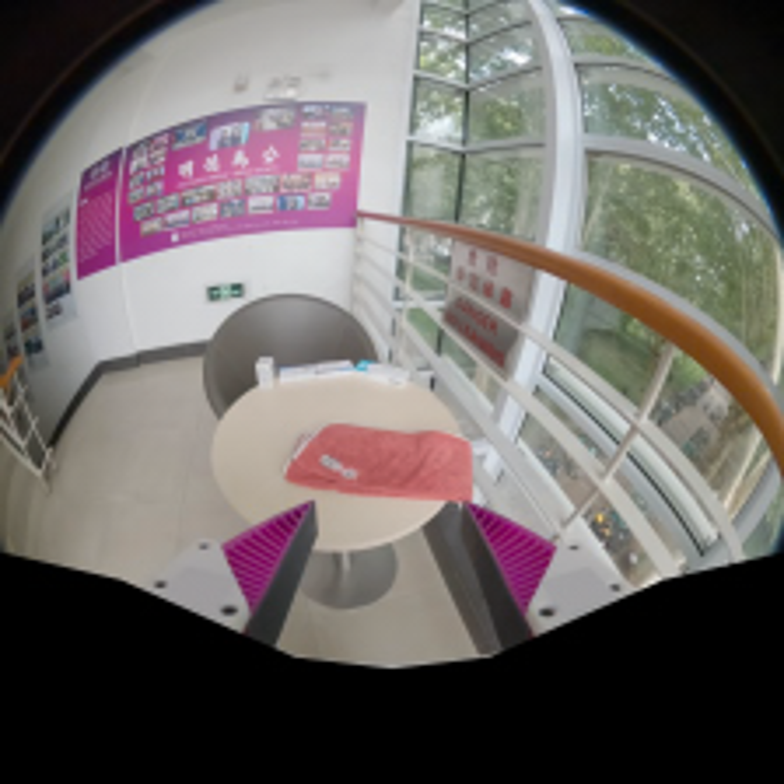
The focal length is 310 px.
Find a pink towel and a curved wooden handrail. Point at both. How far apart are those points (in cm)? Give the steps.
Pink towel: at (386, 460), depth ≈ 61.7 cm
Curved wooden handrail: at (603, 281), depth ≈ 40.9 cm
Gap in the image plane ≈ 50.0 cm
Depth gap = 61.7 - 40.9 = 20.8 cm
Distance = sqrt(gap in the image plane^2 + depth gap^2) = sqrt(50.0^2 + 20.8^2) = 54.2 cm
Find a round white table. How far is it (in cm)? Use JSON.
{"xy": [281, 467], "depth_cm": 59.6}
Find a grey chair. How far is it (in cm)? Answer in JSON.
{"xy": [281, 344], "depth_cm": 140.6}
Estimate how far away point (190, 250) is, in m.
1.913
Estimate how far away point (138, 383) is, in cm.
202.2
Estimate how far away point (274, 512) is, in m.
0.504
